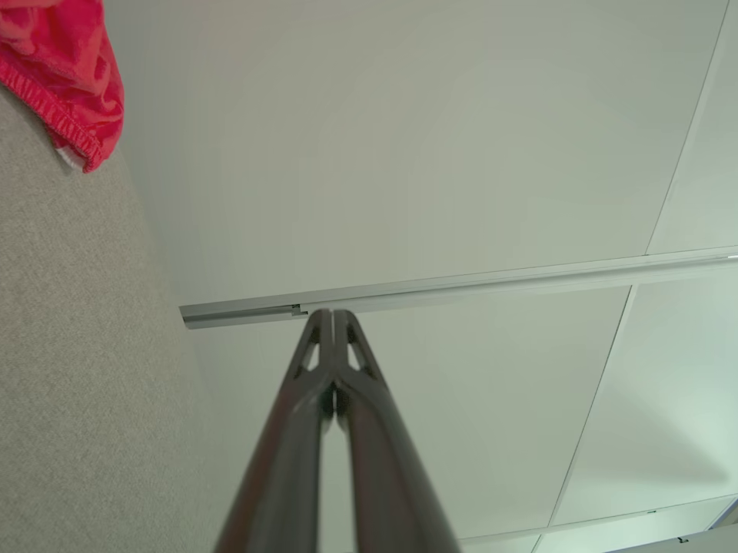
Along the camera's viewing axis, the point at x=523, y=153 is 726 mm out.
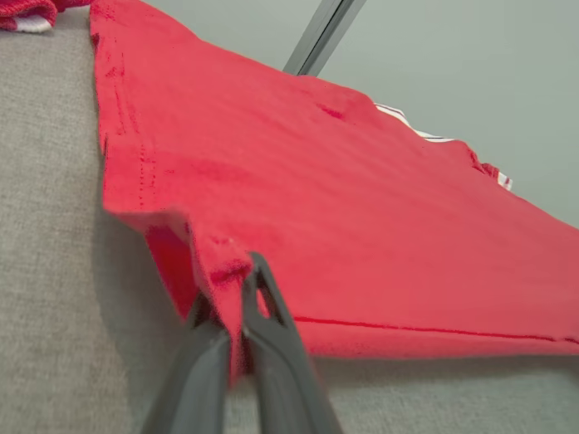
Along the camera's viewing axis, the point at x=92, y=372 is 111 mm out.
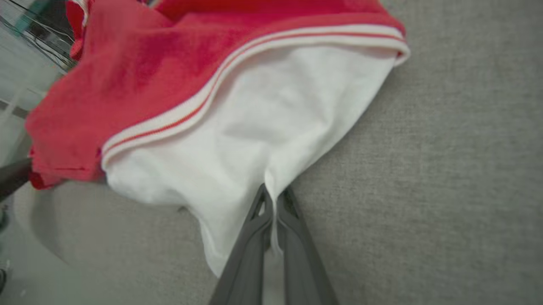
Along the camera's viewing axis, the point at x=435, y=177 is 78 mm out.
